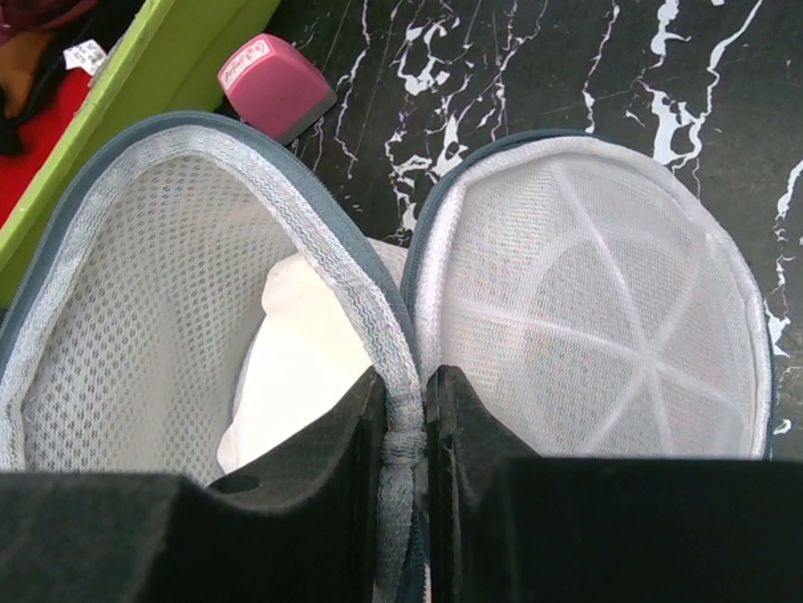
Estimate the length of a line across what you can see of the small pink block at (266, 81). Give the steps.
Physical size ≈ 5.2 cm
Endpoints: (236, 51), (309, 124)
Apparent size = sqrt((309 - 236)^2 + (124 - 51)^2) = 103 px
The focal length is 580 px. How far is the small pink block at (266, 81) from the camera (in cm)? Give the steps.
Depth = focal length * physical size / apparent size = 580 * 5.2 / 103 = 29.3 cm
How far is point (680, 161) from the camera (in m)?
0.244
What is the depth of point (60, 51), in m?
0.331
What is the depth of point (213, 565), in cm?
3.9
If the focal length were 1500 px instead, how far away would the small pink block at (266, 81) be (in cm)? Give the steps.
Depth = focal length * physical size / apparent size = 1500 * 5.2 / 103 = 75.7 cm
